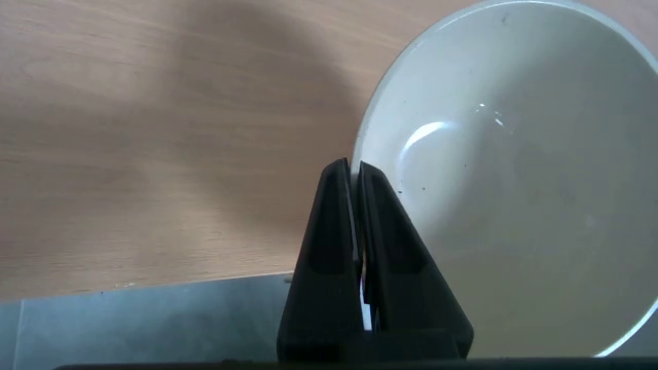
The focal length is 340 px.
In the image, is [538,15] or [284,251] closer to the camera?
[538,15]

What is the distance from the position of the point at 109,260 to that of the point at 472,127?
0.192m

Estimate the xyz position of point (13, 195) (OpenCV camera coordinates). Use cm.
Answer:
(-13.7, 0.4, 14.4)

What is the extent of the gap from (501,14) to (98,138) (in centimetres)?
19.3

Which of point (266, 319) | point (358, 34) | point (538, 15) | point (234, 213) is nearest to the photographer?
point (538, 15)

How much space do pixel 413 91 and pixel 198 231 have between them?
0.419 feet

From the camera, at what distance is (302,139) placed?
222mm

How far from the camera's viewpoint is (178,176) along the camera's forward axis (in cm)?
17.8

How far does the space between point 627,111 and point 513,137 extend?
4.6 cm

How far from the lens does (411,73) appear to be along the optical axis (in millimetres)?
141

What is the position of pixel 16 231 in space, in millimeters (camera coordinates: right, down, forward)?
(-132, 19, 141)

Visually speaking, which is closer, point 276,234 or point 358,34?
point 276,234

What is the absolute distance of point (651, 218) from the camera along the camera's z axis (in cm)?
14.4

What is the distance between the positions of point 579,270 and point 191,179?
0.202 meters

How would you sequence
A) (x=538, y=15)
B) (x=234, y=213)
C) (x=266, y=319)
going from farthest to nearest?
(x=266, y=319) > (x=234, y=213) > (x=538, y=15)

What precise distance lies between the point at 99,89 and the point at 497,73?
0.201 meters

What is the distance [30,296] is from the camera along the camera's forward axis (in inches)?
5.38

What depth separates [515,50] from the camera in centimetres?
14.8

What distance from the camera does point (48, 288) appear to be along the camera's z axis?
14.0 cm

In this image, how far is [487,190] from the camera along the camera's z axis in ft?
0.595

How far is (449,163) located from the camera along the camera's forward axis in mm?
180

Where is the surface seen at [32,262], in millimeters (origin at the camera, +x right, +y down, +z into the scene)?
(-125, 32, 140)

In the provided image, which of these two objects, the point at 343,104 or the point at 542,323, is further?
the point at 343,104
